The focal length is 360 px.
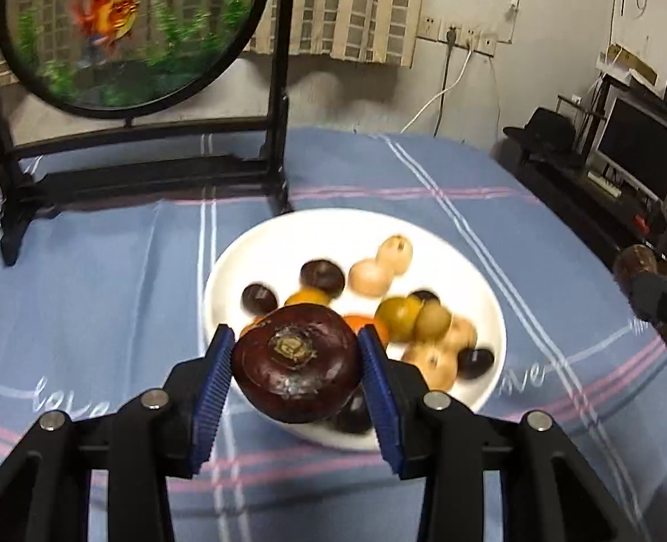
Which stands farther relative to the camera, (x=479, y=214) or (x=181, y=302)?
(x=479, y=214)

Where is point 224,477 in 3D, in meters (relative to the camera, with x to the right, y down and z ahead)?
(-0.066, 0.135, 0.193)

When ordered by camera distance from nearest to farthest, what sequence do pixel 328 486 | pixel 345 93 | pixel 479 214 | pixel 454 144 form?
pixel 328 486 < pixel 479 214 < pixel 454 144 < pixel 345 93

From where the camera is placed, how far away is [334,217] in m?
0.373

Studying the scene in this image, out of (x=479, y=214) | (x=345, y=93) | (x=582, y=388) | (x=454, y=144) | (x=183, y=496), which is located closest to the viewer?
(x=183, y=496)

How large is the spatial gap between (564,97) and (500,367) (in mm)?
1374

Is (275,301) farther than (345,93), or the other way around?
(345,93)

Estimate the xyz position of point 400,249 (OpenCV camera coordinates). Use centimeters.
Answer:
(6.5, -2.0, 34.1)

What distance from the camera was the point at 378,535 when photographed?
7.04 inches

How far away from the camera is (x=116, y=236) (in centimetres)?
33.5

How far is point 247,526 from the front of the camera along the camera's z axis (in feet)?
0.567

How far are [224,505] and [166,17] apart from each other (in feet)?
1.368

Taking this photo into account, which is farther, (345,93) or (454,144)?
(345,93)

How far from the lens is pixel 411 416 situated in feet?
0.262

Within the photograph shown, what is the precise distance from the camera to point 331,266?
0.321 metres

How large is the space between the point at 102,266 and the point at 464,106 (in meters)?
1.223

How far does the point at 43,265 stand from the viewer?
282 mm

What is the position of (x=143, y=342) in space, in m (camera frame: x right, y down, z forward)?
(-0.151, 0.061, 0.253)

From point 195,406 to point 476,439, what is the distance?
0.066 meters

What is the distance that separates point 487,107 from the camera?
1139mm

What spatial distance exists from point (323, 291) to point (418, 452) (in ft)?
0.790

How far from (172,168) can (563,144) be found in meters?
1.223

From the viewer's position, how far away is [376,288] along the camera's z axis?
319 millimetres
